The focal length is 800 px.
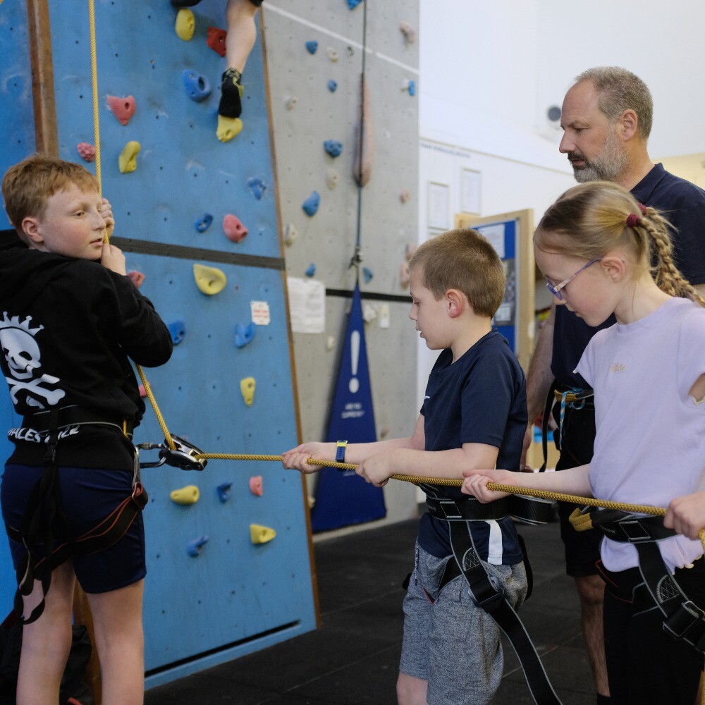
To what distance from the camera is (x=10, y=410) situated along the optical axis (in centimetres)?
219

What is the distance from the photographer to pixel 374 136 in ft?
15.5

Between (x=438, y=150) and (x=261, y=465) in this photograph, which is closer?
(x=261, y=465)

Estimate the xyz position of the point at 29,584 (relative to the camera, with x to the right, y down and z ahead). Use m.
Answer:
(-0.62, 0.45, 1.55)

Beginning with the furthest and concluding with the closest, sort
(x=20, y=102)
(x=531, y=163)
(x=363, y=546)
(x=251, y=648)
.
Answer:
(x=531, y=163) → (x=363, y=546) → (x=251, y=648) → (x=20, y=102)

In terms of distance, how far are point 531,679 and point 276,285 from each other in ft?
5.89

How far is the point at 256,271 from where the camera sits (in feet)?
9.38

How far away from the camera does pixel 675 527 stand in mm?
1120

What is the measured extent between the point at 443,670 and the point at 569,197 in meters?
0.88

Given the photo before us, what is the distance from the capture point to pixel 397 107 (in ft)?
16.2

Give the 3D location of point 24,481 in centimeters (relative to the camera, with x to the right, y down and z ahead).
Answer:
(-64, 25, 158)

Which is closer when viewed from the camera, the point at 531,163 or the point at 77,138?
the point at 77,138

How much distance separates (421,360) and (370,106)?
5.42ft

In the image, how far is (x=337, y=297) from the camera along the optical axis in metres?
4.54

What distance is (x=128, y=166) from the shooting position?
2451 mm

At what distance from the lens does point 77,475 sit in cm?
157

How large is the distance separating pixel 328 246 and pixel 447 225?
1361 mm

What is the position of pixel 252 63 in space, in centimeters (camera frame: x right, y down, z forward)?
(-36, -104, 288)

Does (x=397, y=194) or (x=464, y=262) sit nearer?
(x=464, y=262)

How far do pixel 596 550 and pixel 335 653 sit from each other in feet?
3.90

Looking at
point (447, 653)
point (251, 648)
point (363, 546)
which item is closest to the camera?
point (447, 653)

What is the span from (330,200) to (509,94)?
293 cm

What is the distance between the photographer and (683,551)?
1.27m
